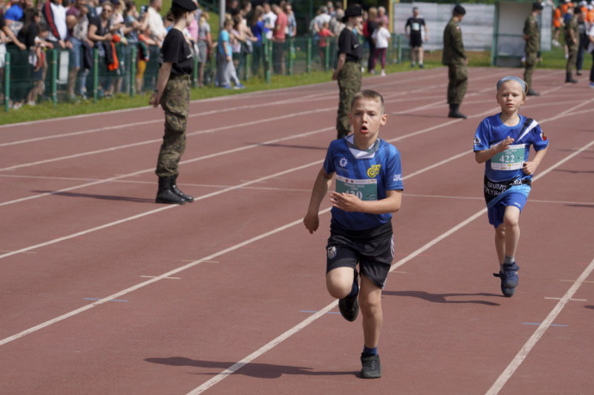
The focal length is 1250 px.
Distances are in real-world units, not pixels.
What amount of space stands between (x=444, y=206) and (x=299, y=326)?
5.93 meters

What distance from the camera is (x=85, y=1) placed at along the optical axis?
80.5 feet

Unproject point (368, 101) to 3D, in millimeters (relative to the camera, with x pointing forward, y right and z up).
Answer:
(7309, 416, 564)

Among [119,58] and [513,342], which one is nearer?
[513,342]

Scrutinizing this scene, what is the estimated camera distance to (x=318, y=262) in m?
11.2

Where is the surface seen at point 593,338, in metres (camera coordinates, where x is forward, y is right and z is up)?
(8.66, 2.07, -0.98)

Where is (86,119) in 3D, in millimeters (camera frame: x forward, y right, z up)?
(23010, -3855, 1435)

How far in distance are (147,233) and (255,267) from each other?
6.05 feet

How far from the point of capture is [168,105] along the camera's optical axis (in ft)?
45.3

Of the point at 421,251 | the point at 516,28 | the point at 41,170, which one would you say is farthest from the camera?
the point at 516,28

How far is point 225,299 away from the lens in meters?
9.68

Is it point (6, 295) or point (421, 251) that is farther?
point (421, 251)

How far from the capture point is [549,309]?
954 cm

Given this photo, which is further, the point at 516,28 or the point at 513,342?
the point at 516,28

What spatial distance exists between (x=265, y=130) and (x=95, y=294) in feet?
41.7

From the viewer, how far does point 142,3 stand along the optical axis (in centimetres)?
4353

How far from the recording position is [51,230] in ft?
41.1

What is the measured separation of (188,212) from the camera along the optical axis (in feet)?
44.8

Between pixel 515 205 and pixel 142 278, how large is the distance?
3.11 m

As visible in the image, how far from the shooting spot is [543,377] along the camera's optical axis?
7.68 m

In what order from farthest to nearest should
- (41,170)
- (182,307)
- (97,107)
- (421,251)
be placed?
(97,107) → (41,170) → (421,251) → (182,307)

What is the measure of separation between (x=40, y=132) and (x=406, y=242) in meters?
10.3

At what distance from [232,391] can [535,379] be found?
6.12 feet
